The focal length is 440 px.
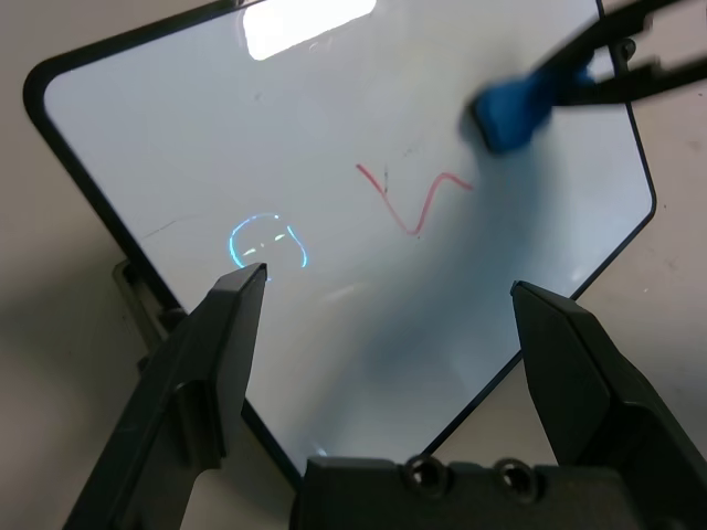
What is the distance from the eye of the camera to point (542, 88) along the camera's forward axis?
0.22 m

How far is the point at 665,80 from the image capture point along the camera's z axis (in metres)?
0.19

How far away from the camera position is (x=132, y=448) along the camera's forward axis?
2.52 inches

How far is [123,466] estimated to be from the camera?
0.202 ft

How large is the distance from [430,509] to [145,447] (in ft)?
0.14

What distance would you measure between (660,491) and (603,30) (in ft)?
0.68

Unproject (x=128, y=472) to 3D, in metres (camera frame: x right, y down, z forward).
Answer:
(-0.032, 0.029, 0.061)

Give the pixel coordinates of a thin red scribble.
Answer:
(426, 203)

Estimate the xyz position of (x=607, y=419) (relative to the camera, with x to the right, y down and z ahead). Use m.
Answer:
(0.046, 0.028, 0.079)

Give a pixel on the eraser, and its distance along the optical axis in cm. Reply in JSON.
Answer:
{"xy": [519, 107], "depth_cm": 22.3}

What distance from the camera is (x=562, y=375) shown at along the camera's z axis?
3.75 inches

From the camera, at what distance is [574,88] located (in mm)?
217

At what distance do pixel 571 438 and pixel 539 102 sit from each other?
190 millimetres

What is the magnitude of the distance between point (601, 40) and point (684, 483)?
20.6 cm

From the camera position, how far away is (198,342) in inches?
3.36

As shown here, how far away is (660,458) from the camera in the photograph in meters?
0.07
